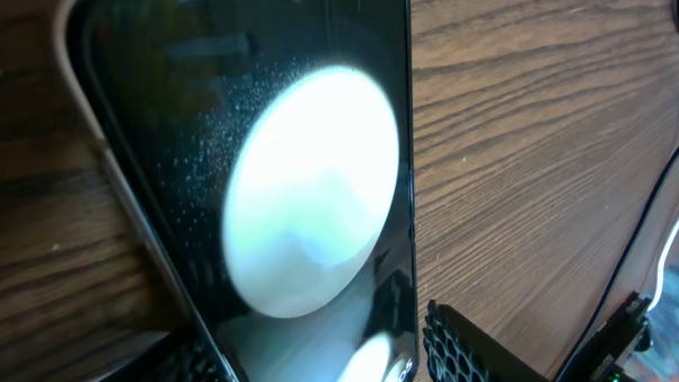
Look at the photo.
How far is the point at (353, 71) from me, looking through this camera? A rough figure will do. 84 mm.
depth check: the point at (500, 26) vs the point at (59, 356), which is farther The point at (500, 26).
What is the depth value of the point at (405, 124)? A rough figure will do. 104 mm.
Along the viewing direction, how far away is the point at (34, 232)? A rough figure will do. 64 mm.
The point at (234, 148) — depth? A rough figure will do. 72 mm.
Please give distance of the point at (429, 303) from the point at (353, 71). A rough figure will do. 112 mm.
